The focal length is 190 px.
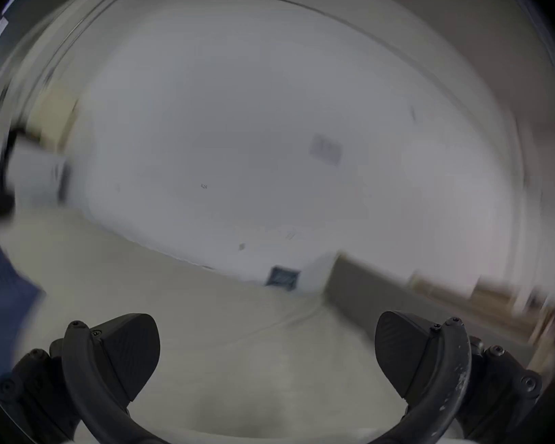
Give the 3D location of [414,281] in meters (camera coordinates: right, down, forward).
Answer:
(1.213, 0.525, 1.381)

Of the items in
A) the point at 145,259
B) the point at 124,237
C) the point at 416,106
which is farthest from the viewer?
the point at 416,106

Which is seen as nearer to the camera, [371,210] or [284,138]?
[284,138]

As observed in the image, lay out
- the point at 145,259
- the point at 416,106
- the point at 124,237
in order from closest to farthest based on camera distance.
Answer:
1. the point at 145,259
2. the point at 124,237
3. the point at 416,106

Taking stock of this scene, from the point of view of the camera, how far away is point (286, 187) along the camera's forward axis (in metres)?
1.21

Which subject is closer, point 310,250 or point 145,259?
point 145,259

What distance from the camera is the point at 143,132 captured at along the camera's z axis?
1046mm

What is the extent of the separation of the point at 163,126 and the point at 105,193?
0.65 m

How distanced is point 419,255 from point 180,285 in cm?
177.9

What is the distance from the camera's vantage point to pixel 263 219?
1199 millimetres

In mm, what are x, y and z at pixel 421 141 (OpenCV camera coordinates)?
(1324, -732, 1350)

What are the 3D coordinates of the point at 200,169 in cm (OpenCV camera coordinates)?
(-48.6, -33.1, 112.8)

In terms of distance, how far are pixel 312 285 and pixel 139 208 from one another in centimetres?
129.3

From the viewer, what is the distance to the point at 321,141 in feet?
4.02

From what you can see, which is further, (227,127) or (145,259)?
(227,127)

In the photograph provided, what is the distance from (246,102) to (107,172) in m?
1.15

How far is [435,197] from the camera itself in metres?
1.39

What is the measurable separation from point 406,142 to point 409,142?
1.72 inches

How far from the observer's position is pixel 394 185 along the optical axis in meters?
1.32

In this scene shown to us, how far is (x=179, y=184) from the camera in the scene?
1114 mm

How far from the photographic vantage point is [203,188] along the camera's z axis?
44.80 inches

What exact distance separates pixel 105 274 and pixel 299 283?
43.33 inches

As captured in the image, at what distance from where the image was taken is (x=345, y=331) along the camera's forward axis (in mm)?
657
